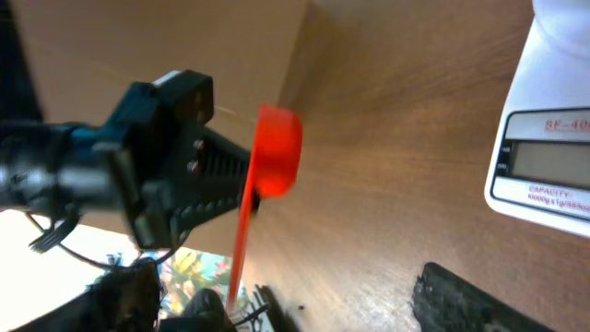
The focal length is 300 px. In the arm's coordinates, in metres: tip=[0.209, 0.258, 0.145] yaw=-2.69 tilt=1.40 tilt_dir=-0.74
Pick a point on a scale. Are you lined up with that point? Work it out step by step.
Scale: pixel (537, 183)
Where the gripper would land if lowered straight down: below the image
Error right in the image: about 0.026 m
Error up in the image: about 0.067 m
Image right, in the arm's axes = (cos(yaw), sin(yaw)) = (cos(-2.69), sin(-2.69)) = (-0.900, -0.436)
Image up, in the arm's axes = (-sin(yaw), cos(yaw)) = (0.436, -0.900)
Move = error right * image right + error up * image up = 0.026 * (-0.900, -0.436) + 0.067 * (0.436, -0.900) = (0.006, -0.072) m
Goal = tip + move = (0.209, 0.258) + (0.006, -0.072) = (0.215, 0.186) m
Distance to move = sqrt(0.006^2 + (-0.072)^2) = 0.072 m
Lined up (within 0.02 m)? 0.072 >= 0.02, so no
